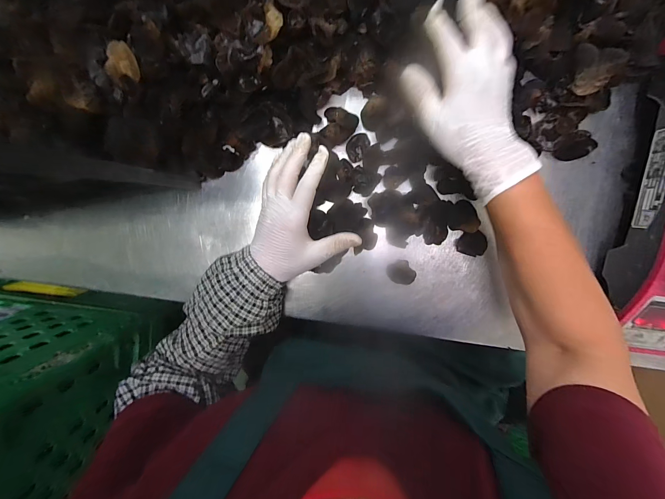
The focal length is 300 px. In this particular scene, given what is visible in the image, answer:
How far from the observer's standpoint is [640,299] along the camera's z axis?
297 mm

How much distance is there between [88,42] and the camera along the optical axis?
26.0 cm

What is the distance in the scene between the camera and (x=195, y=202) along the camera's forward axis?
14.20 inches

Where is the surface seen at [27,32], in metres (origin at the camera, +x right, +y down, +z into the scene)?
(-0.259, -0.185, 0.252)

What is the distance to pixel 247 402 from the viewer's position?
247 millimetres

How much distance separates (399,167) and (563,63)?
7.82 inches

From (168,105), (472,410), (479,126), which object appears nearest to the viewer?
(479,126)

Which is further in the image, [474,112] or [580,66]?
[580,66]

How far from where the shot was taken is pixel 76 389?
12.11 inches

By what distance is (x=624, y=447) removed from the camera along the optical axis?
197 mm

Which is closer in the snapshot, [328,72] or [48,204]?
[328,72]

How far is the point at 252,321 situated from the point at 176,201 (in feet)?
0.58

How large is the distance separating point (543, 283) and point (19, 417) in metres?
0.46

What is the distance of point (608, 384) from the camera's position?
8.94 inches

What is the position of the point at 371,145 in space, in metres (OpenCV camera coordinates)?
(0.043, -0.116, 0.333)

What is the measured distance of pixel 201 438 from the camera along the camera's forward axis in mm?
223

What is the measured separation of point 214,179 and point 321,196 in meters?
0.13

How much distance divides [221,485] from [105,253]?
0.31 metres

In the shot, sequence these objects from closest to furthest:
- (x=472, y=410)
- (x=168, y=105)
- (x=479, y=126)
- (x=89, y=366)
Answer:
1. (x=479, y=126)
2. (x=168, y=105)
3. (x=89, y=366)
4. (x=472, y=410)

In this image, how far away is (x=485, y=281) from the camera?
1.191ft

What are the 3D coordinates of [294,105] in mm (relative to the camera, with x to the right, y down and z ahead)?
(-39, -151, 311)

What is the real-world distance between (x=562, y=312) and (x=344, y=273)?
0.21 m
